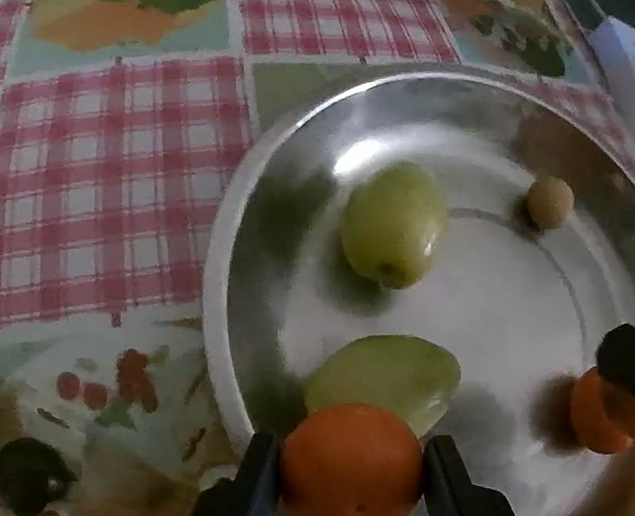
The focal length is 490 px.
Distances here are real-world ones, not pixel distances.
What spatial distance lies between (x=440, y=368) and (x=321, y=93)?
0.369 ft

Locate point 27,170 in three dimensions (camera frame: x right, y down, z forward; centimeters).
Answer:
(-12.4, -4.1, 17.9)

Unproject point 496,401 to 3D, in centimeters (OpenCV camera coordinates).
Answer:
(7.4, 5.8, 18.3)

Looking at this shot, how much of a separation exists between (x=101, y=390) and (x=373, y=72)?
163 millimetres

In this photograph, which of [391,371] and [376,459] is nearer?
[376,459]

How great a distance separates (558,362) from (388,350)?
10.1 centimetres

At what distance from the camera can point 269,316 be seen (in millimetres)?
167

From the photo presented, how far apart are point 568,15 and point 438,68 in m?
0.223

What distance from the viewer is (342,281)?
0.617 ft

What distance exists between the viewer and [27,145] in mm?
183

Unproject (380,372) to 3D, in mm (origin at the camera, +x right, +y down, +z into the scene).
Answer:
(19, 35, 146)

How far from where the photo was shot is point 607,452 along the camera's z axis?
163 millimetres

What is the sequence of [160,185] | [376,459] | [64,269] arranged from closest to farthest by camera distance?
[376,459]
[64,269]
[160,185]

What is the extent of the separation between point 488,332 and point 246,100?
0.150m

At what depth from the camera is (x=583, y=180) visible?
22.3 centimetres

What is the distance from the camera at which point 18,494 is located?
0.120m

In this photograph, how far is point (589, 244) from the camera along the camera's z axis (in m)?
0.223

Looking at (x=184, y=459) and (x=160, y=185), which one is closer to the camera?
(x=184, y=459)

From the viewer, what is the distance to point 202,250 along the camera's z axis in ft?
0.597

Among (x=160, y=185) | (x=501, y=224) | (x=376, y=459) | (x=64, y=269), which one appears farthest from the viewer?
(x=501, y=224)

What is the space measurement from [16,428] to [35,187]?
0.317 feet

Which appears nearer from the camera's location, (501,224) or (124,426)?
(124,426)

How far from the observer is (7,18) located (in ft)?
0.677
